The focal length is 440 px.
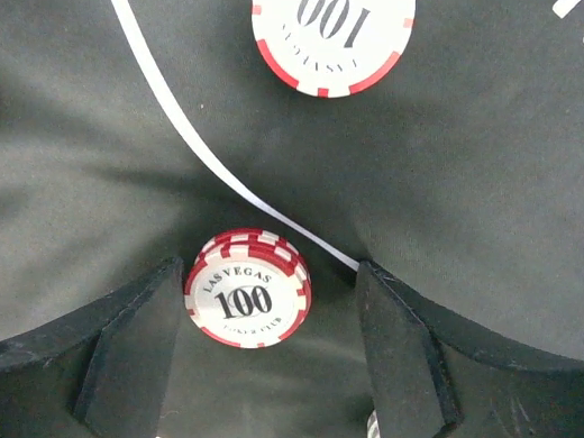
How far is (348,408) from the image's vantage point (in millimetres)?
184

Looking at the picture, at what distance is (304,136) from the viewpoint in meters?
0.130

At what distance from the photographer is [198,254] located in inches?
5.94

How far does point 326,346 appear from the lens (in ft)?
0.551

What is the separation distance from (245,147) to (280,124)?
0.013m

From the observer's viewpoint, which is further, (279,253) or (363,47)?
(279,253)

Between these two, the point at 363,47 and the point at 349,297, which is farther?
the point at 349,297

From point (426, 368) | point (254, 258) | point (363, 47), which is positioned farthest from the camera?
point (254, 258)

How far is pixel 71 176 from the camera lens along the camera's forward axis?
13.9 cm

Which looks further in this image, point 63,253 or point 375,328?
point 63,253

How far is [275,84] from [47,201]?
86 millimetres

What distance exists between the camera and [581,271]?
14.8cm

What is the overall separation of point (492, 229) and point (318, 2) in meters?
0.087

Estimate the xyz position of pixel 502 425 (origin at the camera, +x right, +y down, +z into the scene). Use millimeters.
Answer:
(27, 27, 58)

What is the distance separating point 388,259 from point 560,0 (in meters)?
0.086

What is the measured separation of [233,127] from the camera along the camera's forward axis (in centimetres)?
12.9

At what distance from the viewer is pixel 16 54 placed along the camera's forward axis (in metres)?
0.122

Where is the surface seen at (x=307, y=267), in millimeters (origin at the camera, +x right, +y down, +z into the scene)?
(5, 16, 148)

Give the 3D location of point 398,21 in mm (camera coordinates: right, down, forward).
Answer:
(26, -49, 109)

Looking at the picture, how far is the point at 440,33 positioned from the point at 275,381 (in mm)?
138

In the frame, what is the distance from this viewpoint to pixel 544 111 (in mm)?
124

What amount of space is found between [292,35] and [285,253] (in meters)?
0.065

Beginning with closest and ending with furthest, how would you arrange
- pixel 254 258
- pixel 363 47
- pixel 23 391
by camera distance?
1. pixel 23 391
2. pixel 363 47
3. pixel 254 258
